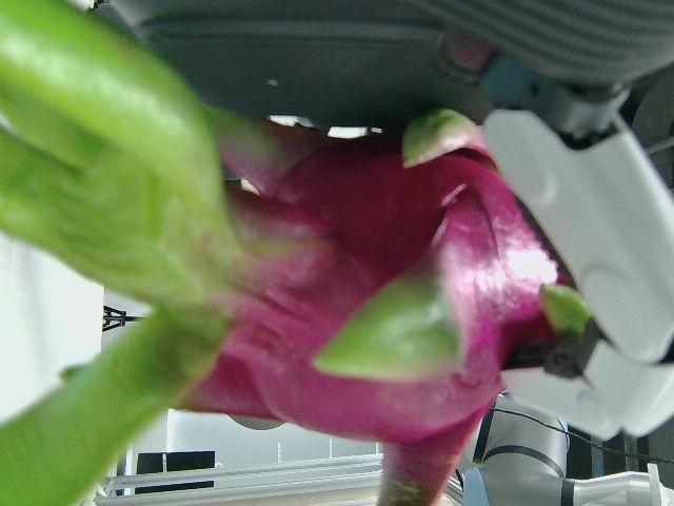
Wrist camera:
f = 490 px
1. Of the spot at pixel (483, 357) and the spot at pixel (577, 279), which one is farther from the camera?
The spot at pixel (483, 357).
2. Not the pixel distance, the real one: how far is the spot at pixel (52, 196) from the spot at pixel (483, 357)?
127 millimeters.
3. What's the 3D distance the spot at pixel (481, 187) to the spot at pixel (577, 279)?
75 millimeters.
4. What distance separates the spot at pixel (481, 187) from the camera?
158 millimeters.
